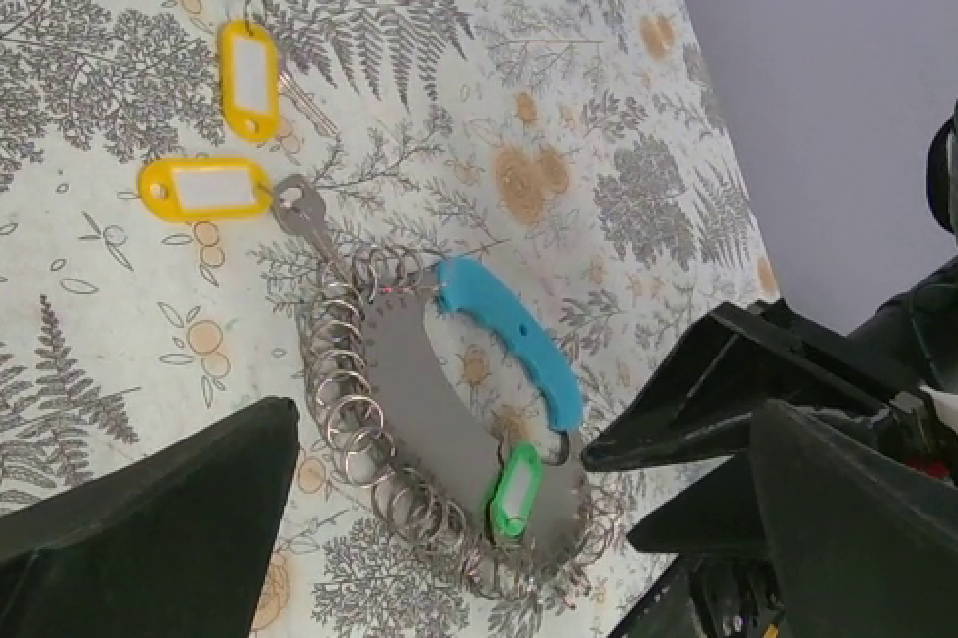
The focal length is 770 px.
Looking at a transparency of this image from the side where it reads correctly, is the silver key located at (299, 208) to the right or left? left
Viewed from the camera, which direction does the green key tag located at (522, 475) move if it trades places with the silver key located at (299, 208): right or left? left
